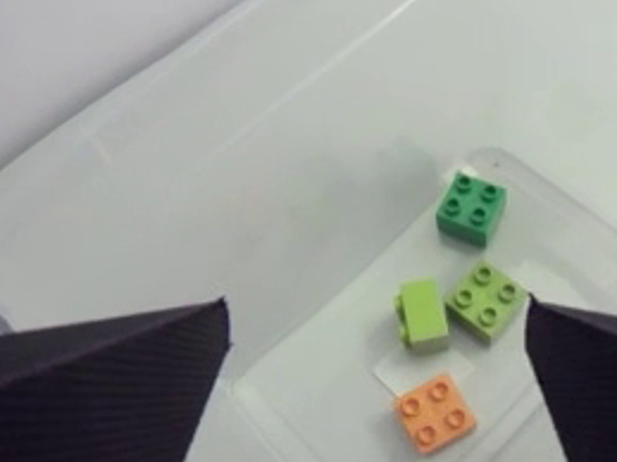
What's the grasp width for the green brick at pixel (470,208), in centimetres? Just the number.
3.7
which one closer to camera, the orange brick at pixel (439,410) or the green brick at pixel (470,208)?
orange brick
